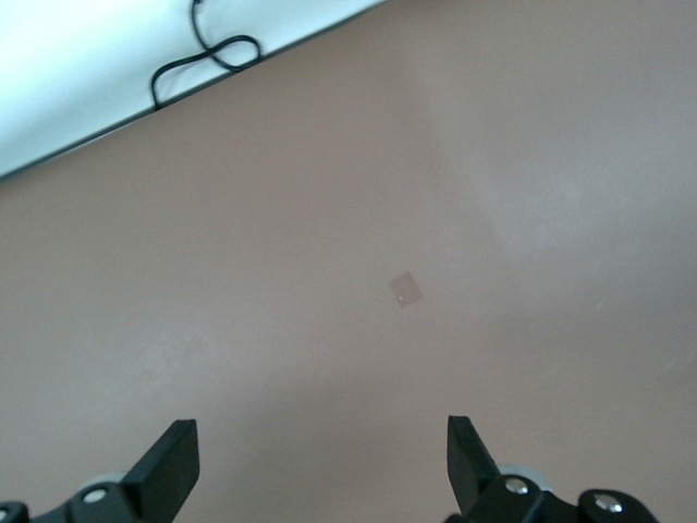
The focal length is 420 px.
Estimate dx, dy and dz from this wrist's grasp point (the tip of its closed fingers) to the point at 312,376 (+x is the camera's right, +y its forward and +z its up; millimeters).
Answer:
(-29, 253, -47)

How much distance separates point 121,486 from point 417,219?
0.346 meters

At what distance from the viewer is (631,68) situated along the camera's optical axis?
399mm

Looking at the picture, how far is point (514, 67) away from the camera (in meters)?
0.413

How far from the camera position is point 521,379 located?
39.1 centimetres

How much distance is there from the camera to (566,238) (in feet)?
1.298

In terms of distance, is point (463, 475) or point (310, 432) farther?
point (310, 432)

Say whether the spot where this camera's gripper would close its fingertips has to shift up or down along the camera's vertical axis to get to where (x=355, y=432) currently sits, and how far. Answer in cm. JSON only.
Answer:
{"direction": "down", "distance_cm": 9.8}

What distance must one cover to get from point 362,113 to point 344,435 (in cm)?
32.0

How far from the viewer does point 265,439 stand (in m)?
0.418

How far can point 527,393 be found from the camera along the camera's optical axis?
39.0 centimetres

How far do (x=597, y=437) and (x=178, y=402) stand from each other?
0.406 metres

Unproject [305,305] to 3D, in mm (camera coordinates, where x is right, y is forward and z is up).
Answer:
(-46, 423, -39)

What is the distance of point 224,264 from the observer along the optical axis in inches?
17.19

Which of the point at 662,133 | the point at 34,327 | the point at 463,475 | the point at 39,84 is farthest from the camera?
the point at 34,327

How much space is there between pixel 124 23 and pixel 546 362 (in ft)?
1.676

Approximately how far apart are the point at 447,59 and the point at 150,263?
37.2 centimetres

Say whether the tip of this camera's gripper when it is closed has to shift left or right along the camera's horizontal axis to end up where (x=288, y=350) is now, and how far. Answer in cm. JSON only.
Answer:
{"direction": "left", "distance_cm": 5.3}

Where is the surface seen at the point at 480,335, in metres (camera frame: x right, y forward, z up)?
(0.122, 0.399, -0.065)

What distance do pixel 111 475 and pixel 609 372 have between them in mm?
503

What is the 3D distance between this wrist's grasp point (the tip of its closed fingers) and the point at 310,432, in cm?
27.0

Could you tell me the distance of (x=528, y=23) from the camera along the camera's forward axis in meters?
0.415

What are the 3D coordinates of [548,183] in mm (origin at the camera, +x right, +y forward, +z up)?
(188, 401, 79)

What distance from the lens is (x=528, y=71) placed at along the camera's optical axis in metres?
0.411

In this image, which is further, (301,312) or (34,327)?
(34,327)

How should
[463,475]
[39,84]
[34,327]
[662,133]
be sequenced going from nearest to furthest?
1. [463,475]
2. [662,133]
3. [39,84]
4. [34,327]

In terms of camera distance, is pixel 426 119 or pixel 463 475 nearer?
pixel 463 475
